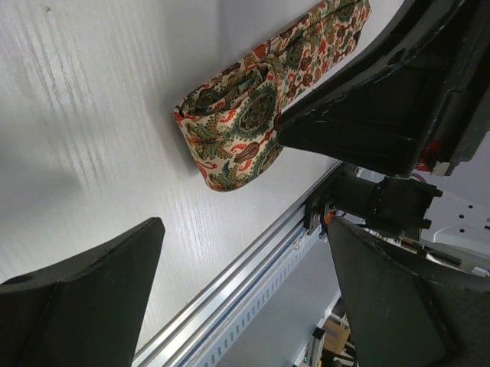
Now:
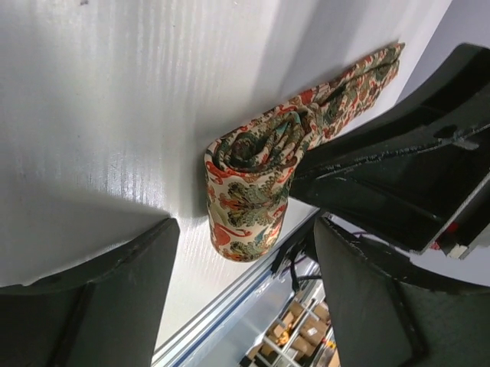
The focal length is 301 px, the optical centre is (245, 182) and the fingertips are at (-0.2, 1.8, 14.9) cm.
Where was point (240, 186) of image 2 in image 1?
[191, 125]
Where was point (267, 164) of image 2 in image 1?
[218, 109]
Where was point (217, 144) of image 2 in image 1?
[184, 100]
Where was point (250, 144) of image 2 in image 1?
[213, 98]
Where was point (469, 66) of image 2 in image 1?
out of view
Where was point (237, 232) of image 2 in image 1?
[206, 165]
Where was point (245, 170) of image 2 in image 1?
[198, 114]
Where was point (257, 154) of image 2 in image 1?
[213, 103]
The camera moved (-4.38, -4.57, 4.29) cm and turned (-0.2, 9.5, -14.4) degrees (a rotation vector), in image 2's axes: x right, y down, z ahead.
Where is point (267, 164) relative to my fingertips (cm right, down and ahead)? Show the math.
Same point in image 1: (218, 109)
Lens distortion: small
Without the rotation = (218, 109) rotated by (0.2, -9.5, 14.4) degrees = (187, 95)
Shift in x = 187 − 267 = -80 px
Pixels from centre = 187 − 245 = -58 px
Depth = (focal length × move right − pixels from centre × move ahead) ÷ shift = (301 × (-4.38) − (-58) × 4.29) ÷ (-80) = (-1318.38 − (-248.82)) ÷ (-80) = -1069.56 ÷ (-80) = 13.4 cm
Right of the camera = (x − centre x) × depth ÷ focal length = (267 − 245) × 13.4 ÷ 301 = 1.0 cm
Down from the camera = (y − centre y) × depth ÷ focal length = (164 − 182) × 13.4 ÷ 301 = -0.8 cm
From the fingertips = (right, down, depth) − fingertips = (1.0, -0.8, 13.4) − (-0.2, 1.8, 14.9) = (1.2, -2.6, -1.5) cm
Between the fingers? no
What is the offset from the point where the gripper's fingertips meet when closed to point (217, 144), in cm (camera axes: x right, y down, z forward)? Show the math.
Same point in image 1: (184, 100)
Lens distortion: small
Without the rotation = (184, 100) rotated by (0.2, -9.5, 14.4) degrees = (154, 76)
Shift in y = 76 − 144 = -68 px
Pixels from centre = 76 − 182 = -106 px
Depth = (focal length × move down − pixels from centre × move ahead) ÷ shift = (301 × (-4.57) − (-106) × 4.29) ÷ (-68) = (-1375.57 − (-454.74)) ÷ (-68) = -920.83 ÷ (-68) = 13.5 cm
Right of the camera = (x − centre x) × depth ÷ focal length = (217 − 245) × 13.5 ÷ 301 = -1.3 cm
Down from the camera = (y − centre y) × depth ÷ focal length = (144 − 182) × 13.5 ÷ 301 = -1.7 cm
From the fingertips = (right, down, depth) − fingertips = (-1.3, -1.7, 13.5) − (-0.2, 1.8, 14.9) = (-1.1, -3.5, -1.4) cm
Between the fingers? no
